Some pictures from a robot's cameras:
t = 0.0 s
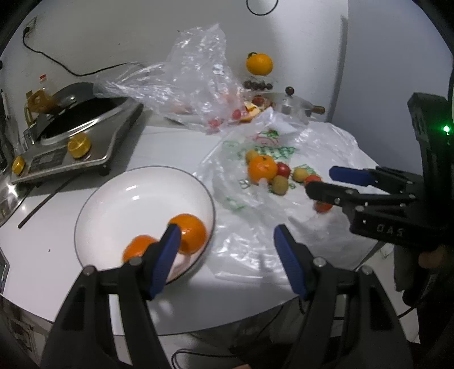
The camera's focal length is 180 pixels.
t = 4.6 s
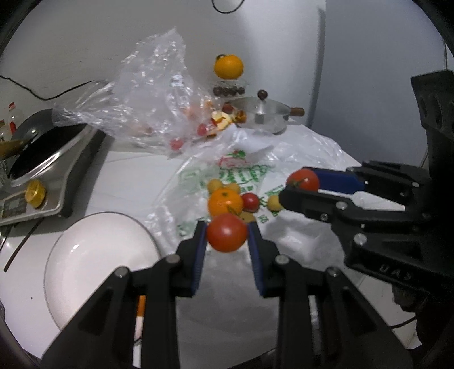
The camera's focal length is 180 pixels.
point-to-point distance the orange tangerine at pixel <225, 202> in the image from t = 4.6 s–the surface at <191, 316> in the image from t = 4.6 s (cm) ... 13.7
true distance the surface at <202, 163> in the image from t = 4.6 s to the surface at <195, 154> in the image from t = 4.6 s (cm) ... 1.7
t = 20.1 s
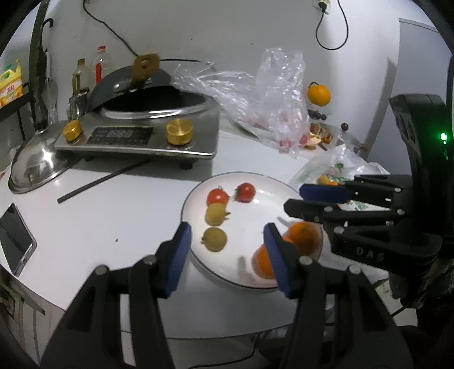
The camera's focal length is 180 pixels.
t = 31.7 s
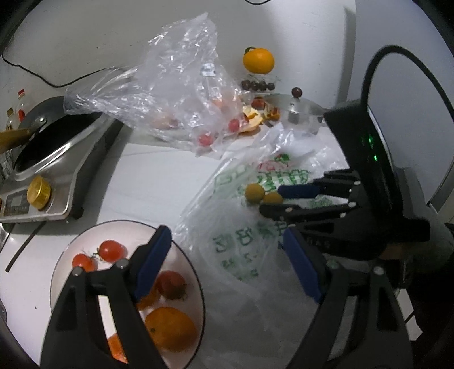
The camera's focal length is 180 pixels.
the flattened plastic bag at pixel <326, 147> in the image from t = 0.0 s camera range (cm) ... 32.0
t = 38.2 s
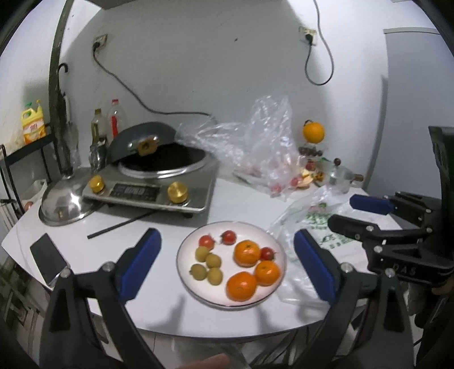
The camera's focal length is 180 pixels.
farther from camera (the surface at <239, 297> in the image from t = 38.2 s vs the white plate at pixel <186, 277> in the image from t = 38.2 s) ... white plate at pixel <186, 277> in the image from t = 38.2 s
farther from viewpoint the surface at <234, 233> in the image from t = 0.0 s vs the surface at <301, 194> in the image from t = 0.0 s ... surface at <301, 194> in the image from t = 0.0 s
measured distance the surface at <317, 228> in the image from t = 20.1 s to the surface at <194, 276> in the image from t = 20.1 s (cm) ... 16.2
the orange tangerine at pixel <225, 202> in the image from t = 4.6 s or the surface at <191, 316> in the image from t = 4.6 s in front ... surface at <191, 316> in the image from t = 4.6 s
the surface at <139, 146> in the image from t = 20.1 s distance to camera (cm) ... 22.9
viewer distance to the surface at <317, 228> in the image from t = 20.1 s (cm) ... 19.9
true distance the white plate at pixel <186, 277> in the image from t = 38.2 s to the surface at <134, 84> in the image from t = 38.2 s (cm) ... 77.4
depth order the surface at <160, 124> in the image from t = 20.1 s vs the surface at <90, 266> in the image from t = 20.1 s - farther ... surface at <160, 124> in the image from t = 20.1 s
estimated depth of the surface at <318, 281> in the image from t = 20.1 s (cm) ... 5.9
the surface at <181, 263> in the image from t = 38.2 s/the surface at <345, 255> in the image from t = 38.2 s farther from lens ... surface at <345, 255> in the image from t = 38.2 s
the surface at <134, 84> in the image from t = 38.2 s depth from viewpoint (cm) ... 60.5
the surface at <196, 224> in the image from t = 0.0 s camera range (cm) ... 16.0
